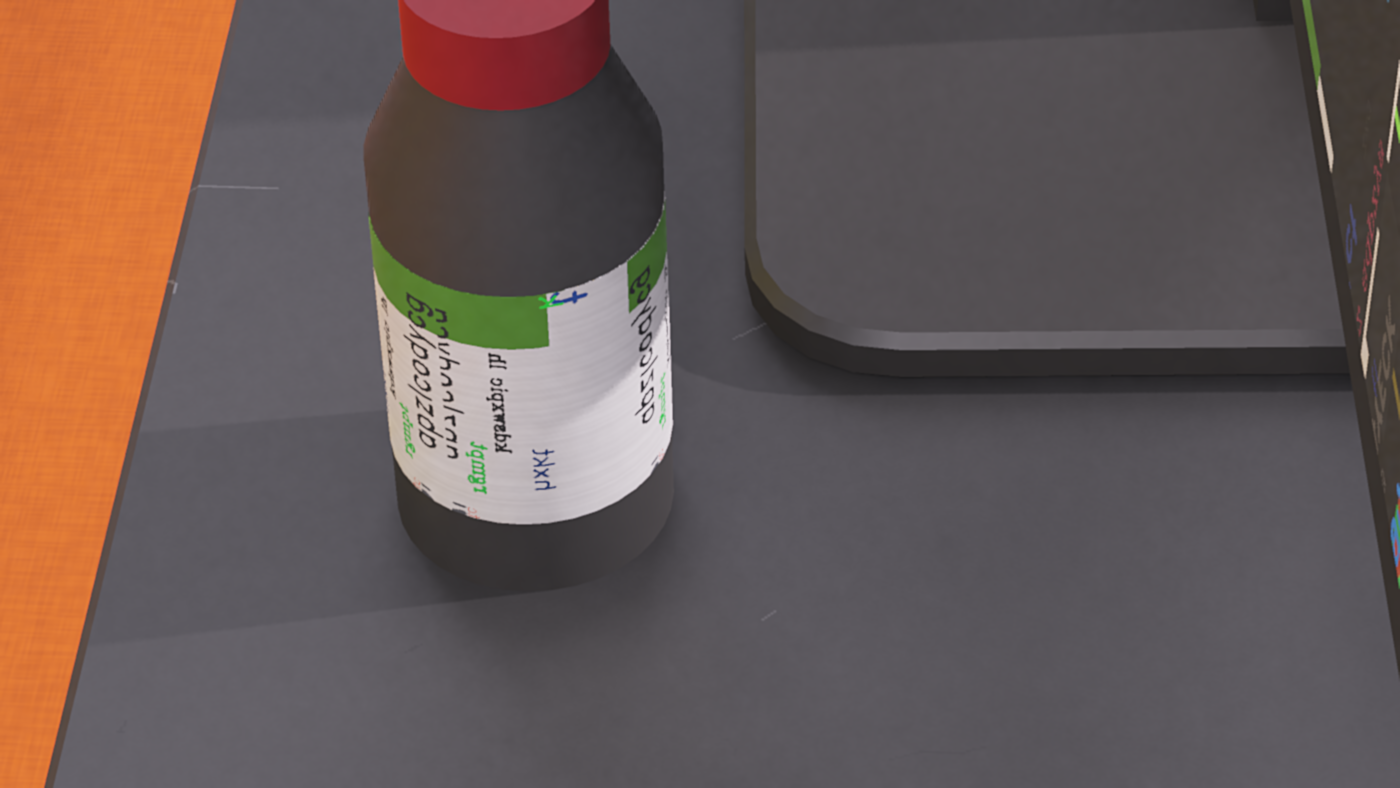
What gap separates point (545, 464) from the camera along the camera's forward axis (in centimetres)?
60.5

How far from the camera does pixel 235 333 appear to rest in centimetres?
66.8

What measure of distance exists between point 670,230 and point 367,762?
12.8cm

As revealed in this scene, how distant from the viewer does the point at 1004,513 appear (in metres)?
0.634

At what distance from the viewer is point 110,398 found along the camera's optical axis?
1.727 m

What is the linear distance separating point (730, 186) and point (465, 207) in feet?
0.415

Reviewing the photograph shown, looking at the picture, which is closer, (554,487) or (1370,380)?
(1370,380)

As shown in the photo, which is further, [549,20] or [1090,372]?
[1090,372]

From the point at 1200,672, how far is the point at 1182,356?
0.211ft

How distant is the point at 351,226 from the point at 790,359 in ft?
0.271

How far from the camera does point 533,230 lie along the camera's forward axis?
573 mm

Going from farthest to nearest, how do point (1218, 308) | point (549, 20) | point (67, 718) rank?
point (1218, 308), point (67, 718), point (549, 20)

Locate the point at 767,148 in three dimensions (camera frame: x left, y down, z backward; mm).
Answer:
(-12, -42, -685)

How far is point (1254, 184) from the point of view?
0.676 meters

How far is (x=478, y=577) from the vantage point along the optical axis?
624 millimetres

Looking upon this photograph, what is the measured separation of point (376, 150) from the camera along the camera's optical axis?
583mm

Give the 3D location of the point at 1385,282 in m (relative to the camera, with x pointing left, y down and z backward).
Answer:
(-0.085, -0.014, -0.497)
